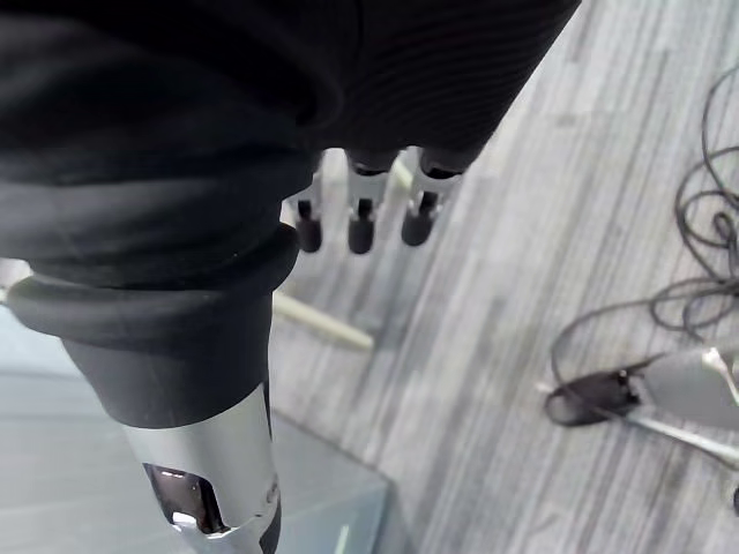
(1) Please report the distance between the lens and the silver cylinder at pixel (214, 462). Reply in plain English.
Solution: The silver cylinder at pixel (214, 462) sits about 7.6 cm away.
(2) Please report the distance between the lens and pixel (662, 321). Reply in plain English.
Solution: Pixel (662, 321) sits about 56.3 cm away.
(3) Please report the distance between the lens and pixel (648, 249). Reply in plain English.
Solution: Pixel (648, 249) sits about 59.4 cm away.
